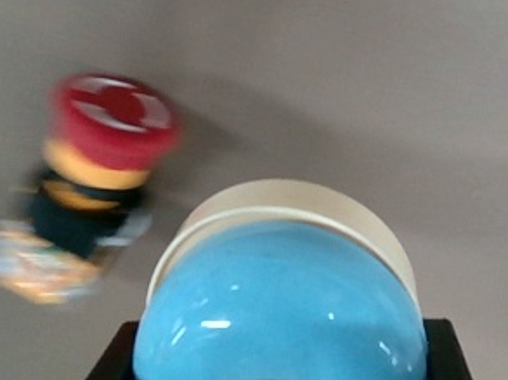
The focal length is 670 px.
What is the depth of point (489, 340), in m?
0.250
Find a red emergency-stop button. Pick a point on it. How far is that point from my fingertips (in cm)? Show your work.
Where the fingertips would meet: pixel (285, 347), depth ≈ 16.4 cm
Red emergency-stop button: pixel (115, 118), depth ≈ 20.7 cm
Ahead = object depth − fingertip depth = 20.7 − 16.4 = 4.3 cm
Right of the fingertips ≈ -5.5 cm
Down from the fingertips ≈ -5.5 cm
Straight-line distance = √(ahead² + right² + down²) = √(4.3² + (-5.5)² + (-5.5)²) = 8.9 cm
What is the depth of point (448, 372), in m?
0.129
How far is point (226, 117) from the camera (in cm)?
23.2
